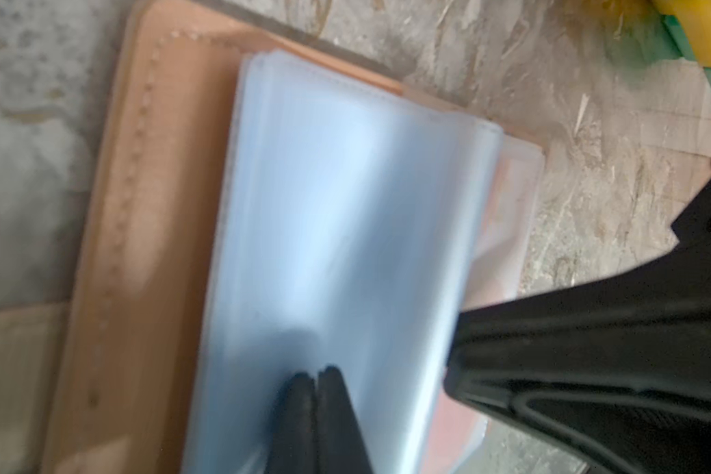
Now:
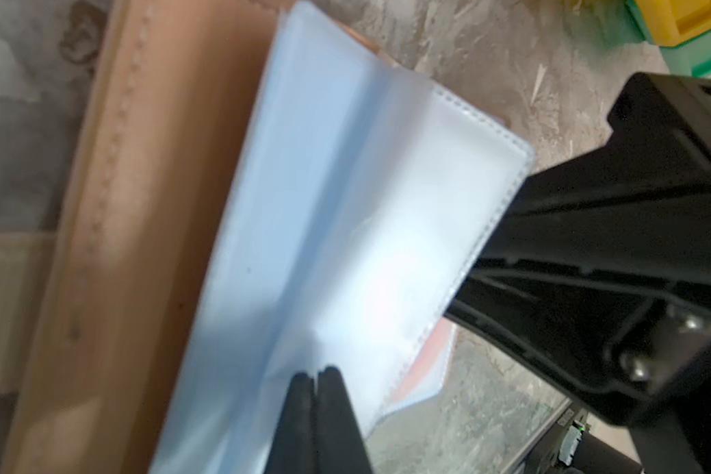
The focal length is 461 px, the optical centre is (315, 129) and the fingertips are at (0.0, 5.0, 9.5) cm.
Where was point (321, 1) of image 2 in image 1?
[375, 57]
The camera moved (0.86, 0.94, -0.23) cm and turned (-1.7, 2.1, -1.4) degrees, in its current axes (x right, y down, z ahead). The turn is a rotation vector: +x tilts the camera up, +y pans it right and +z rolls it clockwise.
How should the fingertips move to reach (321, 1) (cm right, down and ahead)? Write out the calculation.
Same point in image 1: (375, 57)
Lens distortion: small, but non-square pixels can throw off triangulation
Depth ≈ 10.2 cm
Right of the camera = (x - centre x) × depth / focal length = (321 - 315) × 10.2 / 461 = 0.1 cm
Down from the camera = (y - centre y) × depth / focal length = (1 - 129) × 10.2 / 461 = -2.8 cm
From the fingertips = (right, down, depth) - fingertips = (0.1, -2.8, 10.2) - (0.0, 5.0, 9.5) = (0.1, -7.8, 0.7) cm
Between the fingers? no
